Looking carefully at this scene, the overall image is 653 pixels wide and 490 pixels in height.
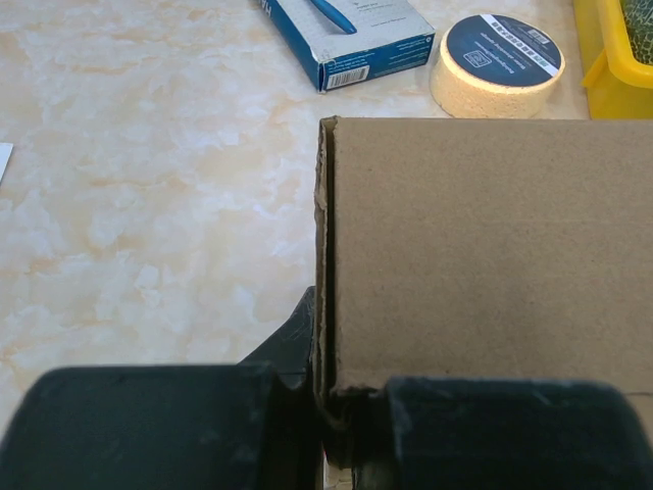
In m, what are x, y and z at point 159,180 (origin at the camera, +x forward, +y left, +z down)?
(0.298, 0.129, -0.049)

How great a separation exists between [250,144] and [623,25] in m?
0.31

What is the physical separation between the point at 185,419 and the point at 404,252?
0.175ft

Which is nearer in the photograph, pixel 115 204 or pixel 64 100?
pixel 115 204

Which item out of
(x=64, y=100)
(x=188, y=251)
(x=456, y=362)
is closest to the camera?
(x=456, y=362)

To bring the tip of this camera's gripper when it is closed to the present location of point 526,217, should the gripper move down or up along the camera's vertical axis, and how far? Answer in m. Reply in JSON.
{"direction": "up", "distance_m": 0.025}

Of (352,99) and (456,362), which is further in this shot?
(352,99)

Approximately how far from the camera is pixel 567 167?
86 millimetres

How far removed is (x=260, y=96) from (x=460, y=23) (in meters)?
0.18

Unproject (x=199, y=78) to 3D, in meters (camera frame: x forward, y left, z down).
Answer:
(0.356, 0.119, -0.151)

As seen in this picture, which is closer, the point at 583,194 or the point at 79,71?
the point at 583,194

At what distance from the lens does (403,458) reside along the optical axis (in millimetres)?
30

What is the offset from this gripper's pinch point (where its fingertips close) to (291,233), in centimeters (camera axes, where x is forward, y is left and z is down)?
(13.1, 2.9, -2.8)

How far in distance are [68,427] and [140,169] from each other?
30.7 centimetres

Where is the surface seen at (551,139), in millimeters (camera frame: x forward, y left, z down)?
(90, -50, -24)

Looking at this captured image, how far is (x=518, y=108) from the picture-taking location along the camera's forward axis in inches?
12.59

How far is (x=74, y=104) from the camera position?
335 mm

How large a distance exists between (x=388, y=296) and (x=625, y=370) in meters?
0.04

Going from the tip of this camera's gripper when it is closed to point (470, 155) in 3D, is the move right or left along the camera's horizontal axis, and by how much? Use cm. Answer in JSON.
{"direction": "right", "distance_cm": 3.0}

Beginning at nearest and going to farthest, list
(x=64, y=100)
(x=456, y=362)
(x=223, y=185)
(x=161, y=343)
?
(x=456, y=362), (x=161, y=343), (x=223, y=185), (x=64, y=100)

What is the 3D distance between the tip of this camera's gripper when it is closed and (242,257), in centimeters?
13.5

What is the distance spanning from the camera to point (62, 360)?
231 millimetres

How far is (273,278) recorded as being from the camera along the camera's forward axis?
0.26 metres

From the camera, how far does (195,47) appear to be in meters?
0.38

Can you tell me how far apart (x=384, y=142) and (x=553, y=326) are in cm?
5.0

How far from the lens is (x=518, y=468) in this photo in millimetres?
29

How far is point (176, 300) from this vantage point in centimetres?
25.2
